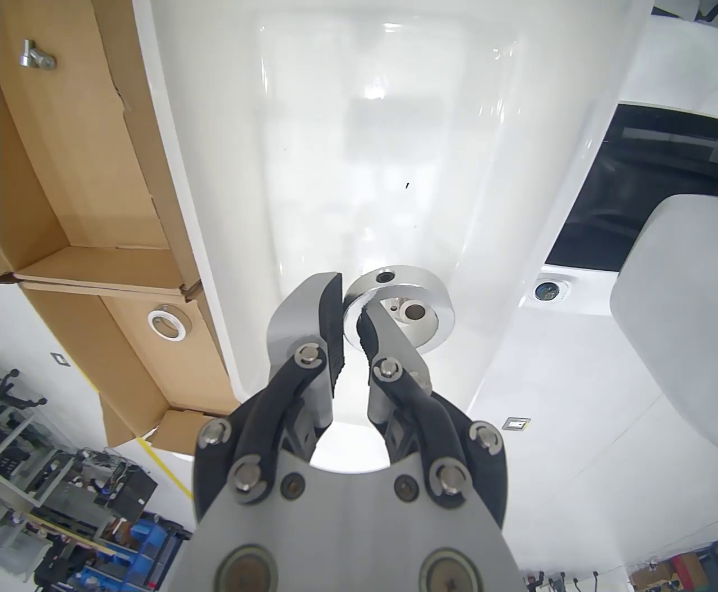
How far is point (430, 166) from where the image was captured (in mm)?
200

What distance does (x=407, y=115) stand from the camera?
184mm

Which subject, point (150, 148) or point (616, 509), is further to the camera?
point (616, 509)

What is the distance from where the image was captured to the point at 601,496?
2141 millimetres

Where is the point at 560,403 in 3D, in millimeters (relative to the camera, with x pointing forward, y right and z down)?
(1451, 1188, 587)

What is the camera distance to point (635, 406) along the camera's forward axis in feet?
4.664

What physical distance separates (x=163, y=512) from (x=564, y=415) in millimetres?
5315

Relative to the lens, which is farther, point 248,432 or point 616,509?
point 616,509

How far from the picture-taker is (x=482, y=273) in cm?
24.2

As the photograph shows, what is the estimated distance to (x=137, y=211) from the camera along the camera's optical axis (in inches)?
10.11

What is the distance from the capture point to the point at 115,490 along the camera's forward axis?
2.591m

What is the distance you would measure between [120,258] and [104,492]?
12.764 feet

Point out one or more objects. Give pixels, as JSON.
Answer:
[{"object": "metal ring", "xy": [426, 291]}]

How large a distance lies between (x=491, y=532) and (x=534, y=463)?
8.400ft

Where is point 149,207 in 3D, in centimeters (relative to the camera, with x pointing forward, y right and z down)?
(25.2, -19.5, -9.0)

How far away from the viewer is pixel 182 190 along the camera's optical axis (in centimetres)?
16.3

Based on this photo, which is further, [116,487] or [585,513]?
[116,487]

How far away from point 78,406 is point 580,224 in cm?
342.4
